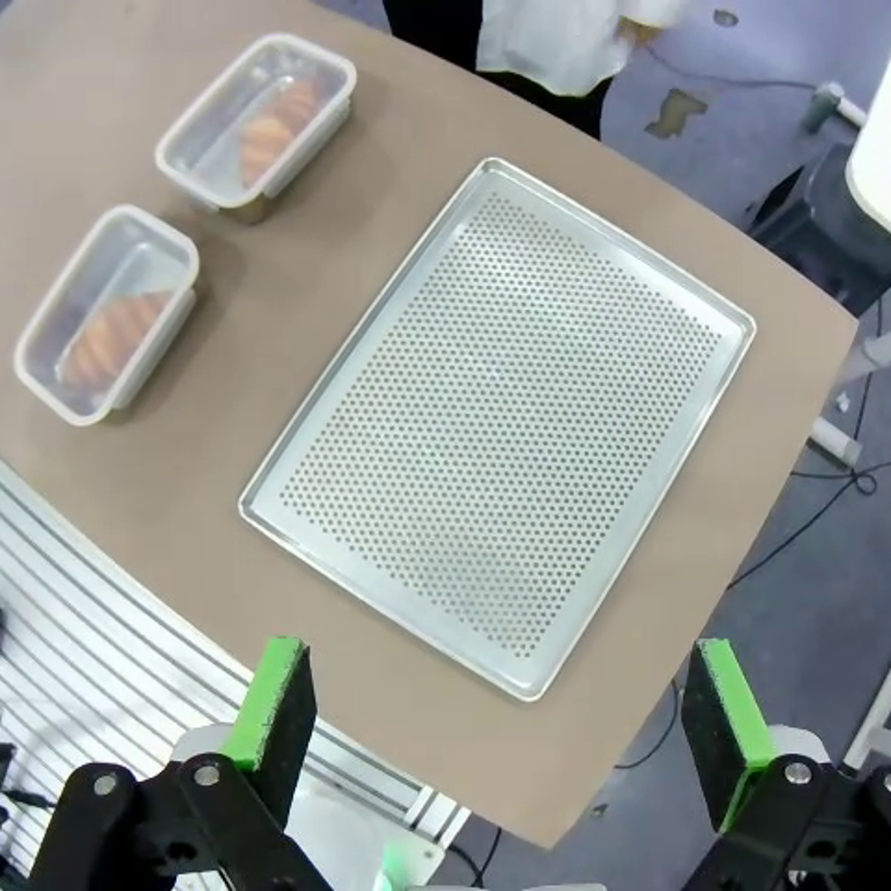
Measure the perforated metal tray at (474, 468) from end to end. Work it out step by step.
Physical size: about 40.9 cm
Opposite edges: (382, 611), (622, 232)
Size in pixels = sqrt((622 - 382)^2 + (611 - 232)^2) = 449 px
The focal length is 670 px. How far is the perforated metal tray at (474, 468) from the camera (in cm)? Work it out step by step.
Distance = focal length * physical size / size in pixels = 670 * 40.9 / 449 = 61.0 cm
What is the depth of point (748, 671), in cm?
145.7
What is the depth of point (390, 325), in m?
0.59
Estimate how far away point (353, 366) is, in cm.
58.2
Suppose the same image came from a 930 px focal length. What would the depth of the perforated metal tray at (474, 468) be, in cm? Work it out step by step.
Distance = focal length * physical size / size in pixels = 930 * 40.9 / 449 = 84.7 cm
